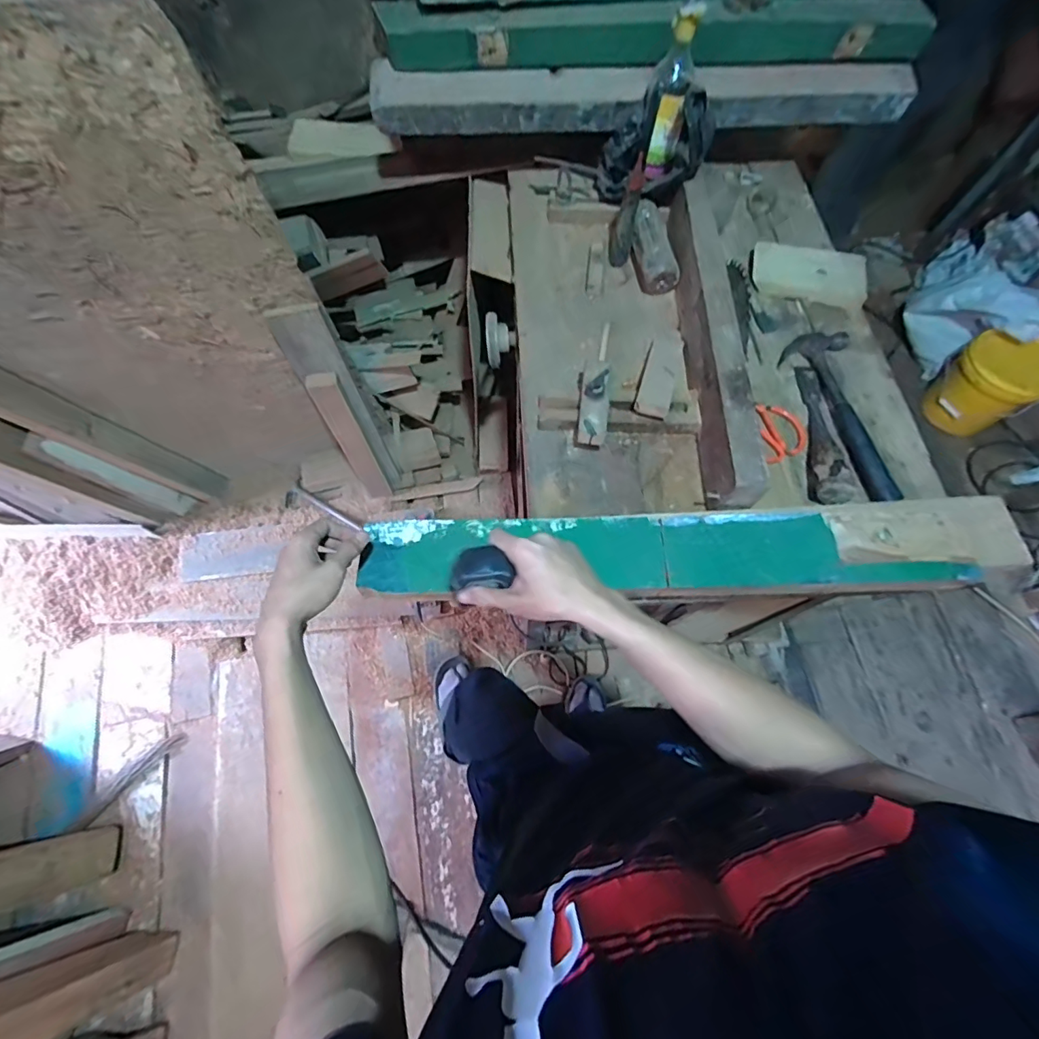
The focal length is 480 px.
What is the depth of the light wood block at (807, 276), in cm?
89.0
